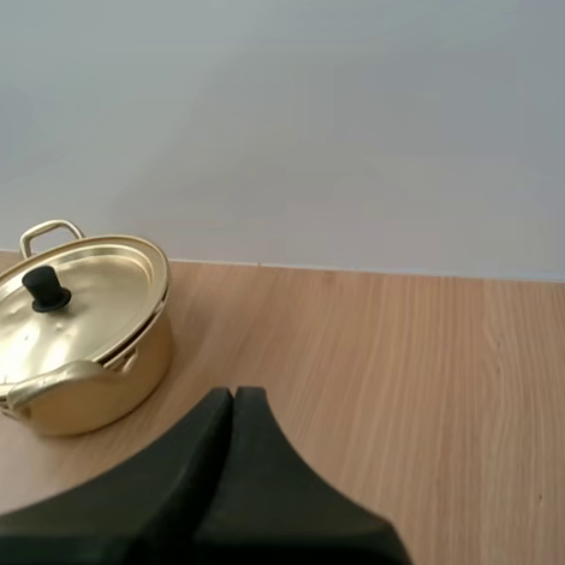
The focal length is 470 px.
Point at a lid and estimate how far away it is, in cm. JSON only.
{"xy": [73, 303], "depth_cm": 33.1}
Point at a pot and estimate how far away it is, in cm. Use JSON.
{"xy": [63, 343], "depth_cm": 30.3}
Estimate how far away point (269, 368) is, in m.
0.35
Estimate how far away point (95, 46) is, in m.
0.35
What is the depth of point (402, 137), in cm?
33.0
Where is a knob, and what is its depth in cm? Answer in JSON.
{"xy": [41, 281], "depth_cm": 31.8}
